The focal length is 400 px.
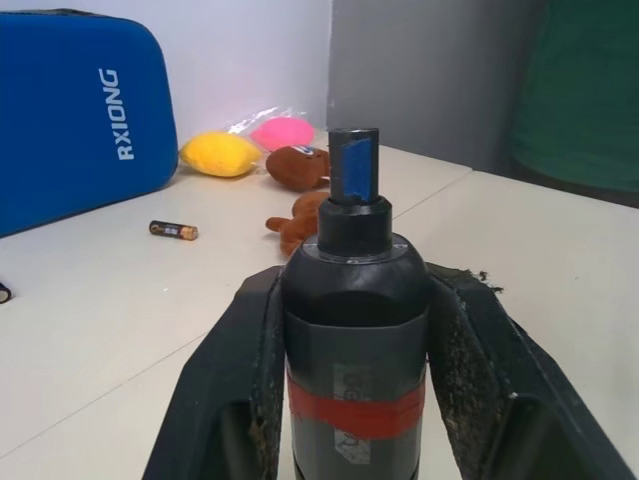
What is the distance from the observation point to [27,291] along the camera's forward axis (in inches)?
12.66

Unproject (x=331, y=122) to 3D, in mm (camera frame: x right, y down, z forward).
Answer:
(34, -298, 997)

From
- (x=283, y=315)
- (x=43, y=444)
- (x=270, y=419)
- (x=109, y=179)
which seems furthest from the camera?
(x=109, y=179)

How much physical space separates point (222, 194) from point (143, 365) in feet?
1.00

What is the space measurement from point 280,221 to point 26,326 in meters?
0.22

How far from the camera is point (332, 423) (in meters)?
0.09

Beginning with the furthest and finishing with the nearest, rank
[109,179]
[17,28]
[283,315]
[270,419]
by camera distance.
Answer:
[109,179] → [17,28] → [283,315] → [270,419]

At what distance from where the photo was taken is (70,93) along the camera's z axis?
0.40m

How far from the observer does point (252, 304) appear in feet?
0.25

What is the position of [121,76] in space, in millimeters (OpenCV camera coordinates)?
(-219, -183, 436)

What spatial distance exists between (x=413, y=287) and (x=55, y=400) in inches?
9.69

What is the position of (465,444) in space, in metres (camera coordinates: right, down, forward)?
(0.026, 0.037, 0.070)

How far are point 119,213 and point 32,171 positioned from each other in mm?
94

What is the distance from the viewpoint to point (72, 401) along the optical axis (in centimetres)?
23.1

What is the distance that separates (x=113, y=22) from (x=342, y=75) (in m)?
0.59

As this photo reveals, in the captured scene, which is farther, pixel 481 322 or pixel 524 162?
pixel 524 162

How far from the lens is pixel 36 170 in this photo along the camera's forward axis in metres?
0.40

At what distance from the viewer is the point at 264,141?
684mm

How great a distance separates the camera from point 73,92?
40.3cm

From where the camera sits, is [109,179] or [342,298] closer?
[342,298]

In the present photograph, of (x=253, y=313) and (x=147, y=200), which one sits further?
(x=147, y=200)

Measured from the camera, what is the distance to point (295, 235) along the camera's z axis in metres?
0.37
